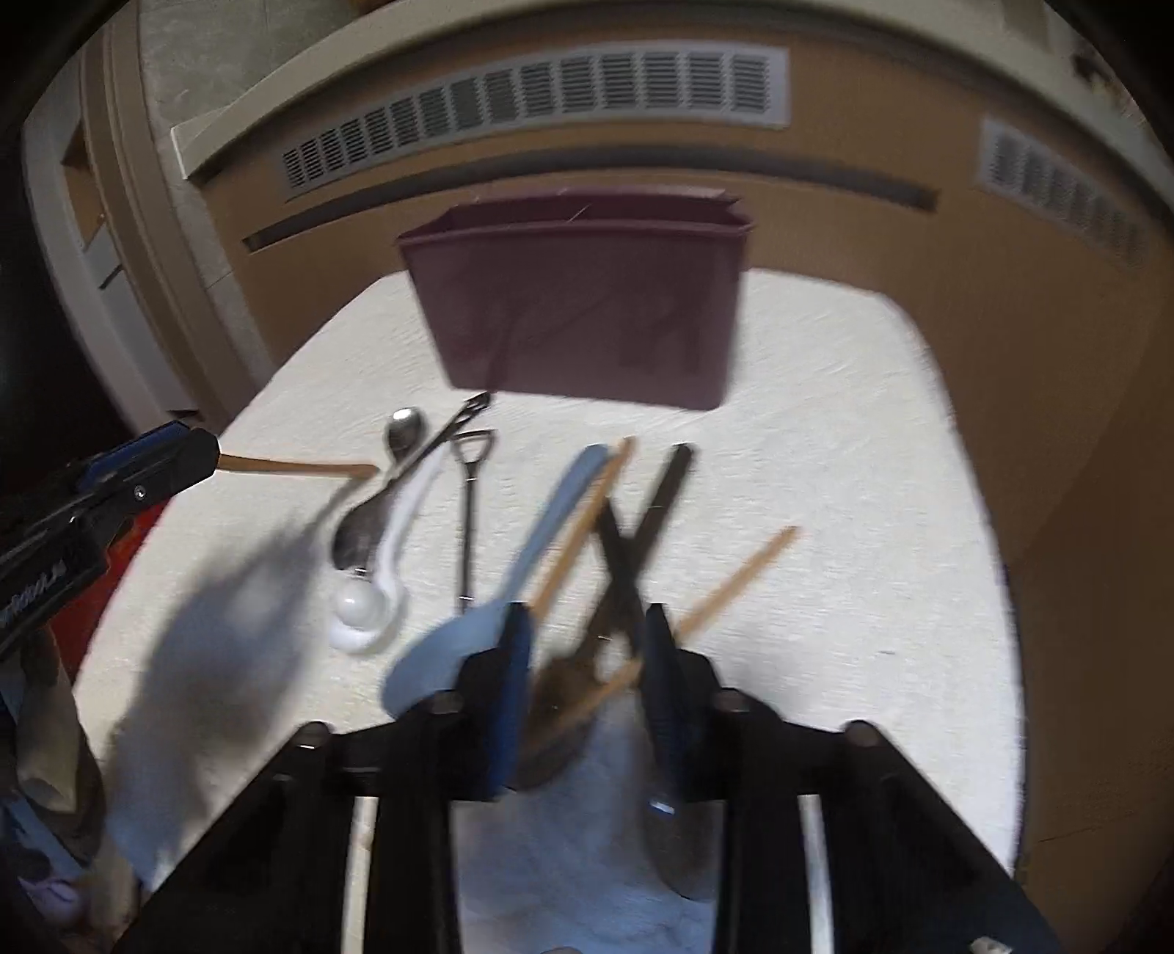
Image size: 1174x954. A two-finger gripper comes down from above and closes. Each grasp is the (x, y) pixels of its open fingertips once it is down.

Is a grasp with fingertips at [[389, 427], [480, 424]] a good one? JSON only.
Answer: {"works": false, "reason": "blocked"}

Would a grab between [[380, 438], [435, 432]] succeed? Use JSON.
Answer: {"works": true}

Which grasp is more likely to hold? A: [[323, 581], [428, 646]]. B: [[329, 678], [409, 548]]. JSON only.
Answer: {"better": "B", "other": "blocked"}

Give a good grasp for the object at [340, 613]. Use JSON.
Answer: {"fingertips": [[351, 658], [377, 561]]}

